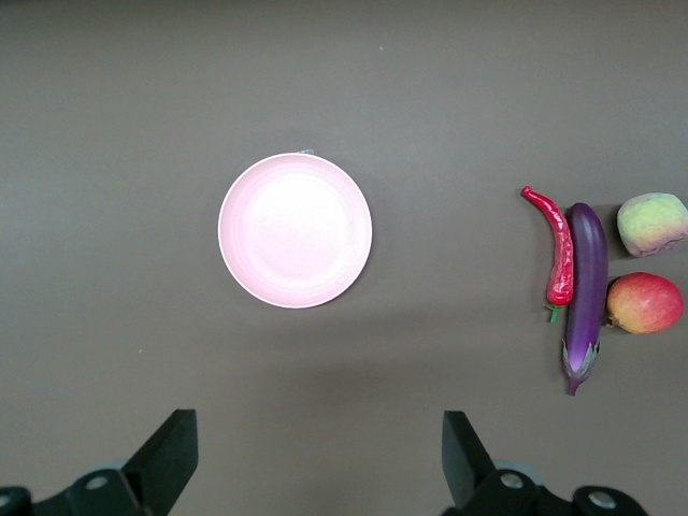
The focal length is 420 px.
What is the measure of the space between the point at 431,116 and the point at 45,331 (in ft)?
1.991

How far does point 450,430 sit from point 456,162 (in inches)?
18.03

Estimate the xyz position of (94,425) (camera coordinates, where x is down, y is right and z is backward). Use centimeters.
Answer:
(23.2, -36.1, -58.9)

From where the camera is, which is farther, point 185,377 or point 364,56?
point 185,377

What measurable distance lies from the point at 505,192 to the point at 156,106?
1.558ft

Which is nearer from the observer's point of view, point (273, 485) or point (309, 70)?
point (309, 70)

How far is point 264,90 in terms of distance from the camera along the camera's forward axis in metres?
0.543

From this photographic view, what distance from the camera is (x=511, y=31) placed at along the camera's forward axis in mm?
525

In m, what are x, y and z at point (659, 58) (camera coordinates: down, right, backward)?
(-0.256, 0.392, -0.520)

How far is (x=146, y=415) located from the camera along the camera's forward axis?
1.918 feet

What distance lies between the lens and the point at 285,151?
548 millimetres

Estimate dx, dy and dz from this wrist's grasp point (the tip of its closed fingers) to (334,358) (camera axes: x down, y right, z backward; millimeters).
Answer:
(68, -7, -402)

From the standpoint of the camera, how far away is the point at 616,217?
53.9 cm

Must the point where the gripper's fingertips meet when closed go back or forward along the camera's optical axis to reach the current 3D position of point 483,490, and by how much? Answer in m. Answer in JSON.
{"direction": "back", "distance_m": 0.063}

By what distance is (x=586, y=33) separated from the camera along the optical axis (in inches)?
20.51

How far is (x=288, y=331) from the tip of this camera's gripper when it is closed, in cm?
40.9

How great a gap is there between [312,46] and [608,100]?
1.266 ft

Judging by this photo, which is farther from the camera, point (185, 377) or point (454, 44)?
point (185, 377)

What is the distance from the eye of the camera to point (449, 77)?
1.745 ft

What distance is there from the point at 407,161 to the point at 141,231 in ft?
1.216

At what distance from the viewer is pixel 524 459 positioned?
56.6 cm

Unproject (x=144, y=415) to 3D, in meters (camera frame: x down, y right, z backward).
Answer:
(0.216, -0.287, -0.585)

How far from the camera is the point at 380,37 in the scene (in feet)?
1.744

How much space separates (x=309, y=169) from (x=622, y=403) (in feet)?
1.718

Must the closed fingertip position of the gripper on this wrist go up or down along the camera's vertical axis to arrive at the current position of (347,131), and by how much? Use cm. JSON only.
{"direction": "up", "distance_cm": 23.3}
